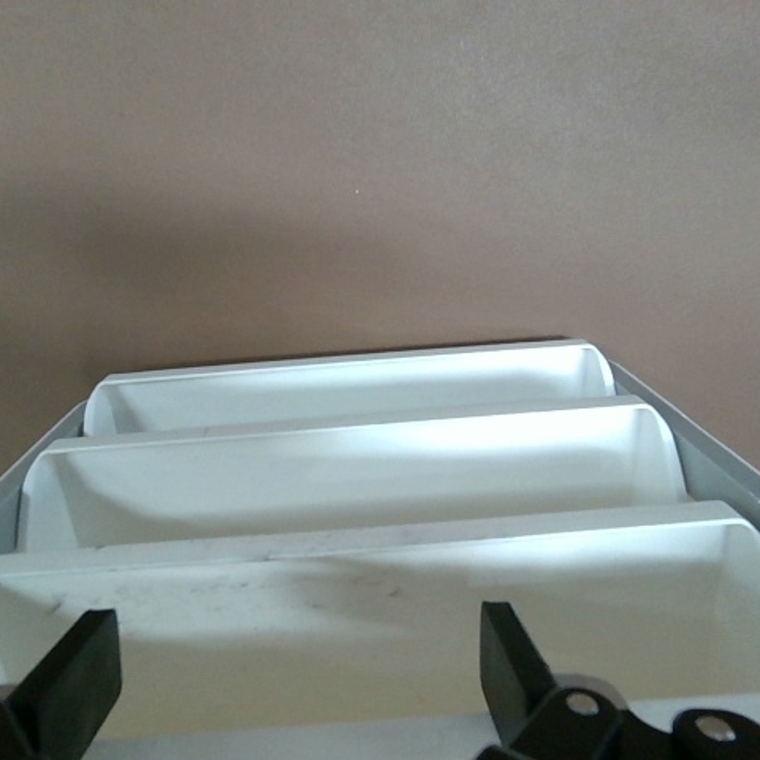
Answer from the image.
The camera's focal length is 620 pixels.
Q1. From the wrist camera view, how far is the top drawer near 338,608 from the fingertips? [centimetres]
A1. 3.5

